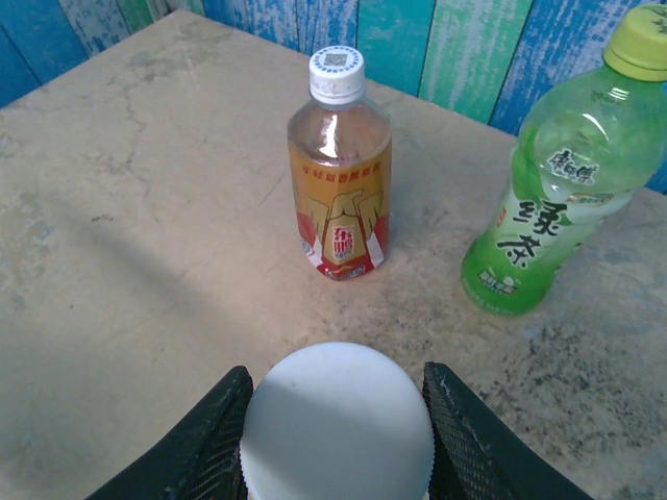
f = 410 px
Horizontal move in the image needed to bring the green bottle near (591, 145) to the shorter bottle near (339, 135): left.
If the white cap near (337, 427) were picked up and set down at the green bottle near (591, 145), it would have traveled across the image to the right.
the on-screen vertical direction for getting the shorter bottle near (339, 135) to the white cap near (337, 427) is down
